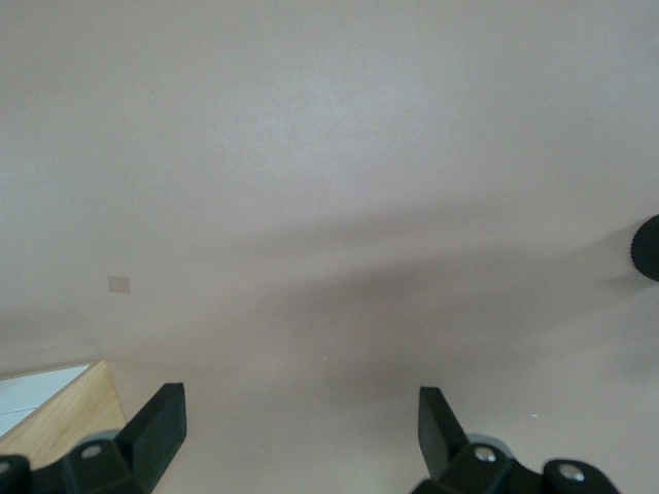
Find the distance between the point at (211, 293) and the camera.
54.5 centimeters
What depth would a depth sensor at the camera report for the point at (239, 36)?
47.8 centimeters
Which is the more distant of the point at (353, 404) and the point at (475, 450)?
The point at (353, 404)
